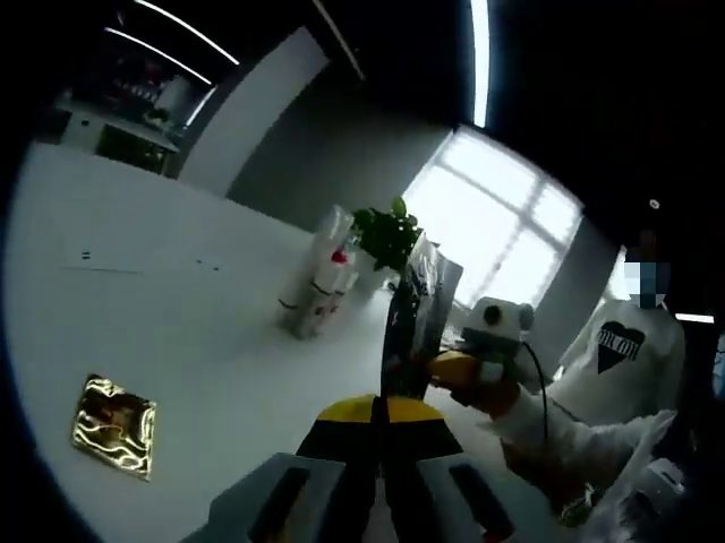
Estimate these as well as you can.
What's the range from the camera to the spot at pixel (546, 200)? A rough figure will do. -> 197 centimeters
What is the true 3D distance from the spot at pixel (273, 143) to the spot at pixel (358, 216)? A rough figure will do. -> 286 centimeters
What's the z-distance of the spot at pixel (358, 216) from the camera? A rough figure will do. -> 92 centimeters
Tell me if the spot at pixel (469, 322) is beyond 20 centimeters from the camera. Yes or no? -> Yes
